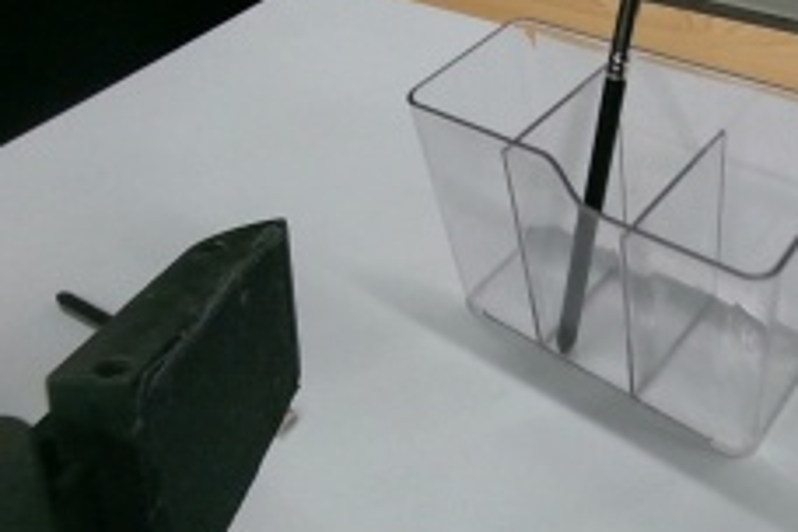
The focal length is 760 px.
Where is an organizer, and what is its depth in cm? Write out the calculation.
Position in the image: (722, 215)
Endpoints: (574, 363), (657, 56)
Apparent span = √((657 − 574)² + (363 − 56)²) = 318 px
Physical span ≈ 11.1 cm
Depth = focal length × physical span / apparent span = 760 × 11.1 / 318 = 26.5 cm
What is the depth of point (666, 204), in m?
0.23
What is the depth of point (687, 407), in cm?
24.7
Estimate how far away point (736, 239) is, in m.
0.26
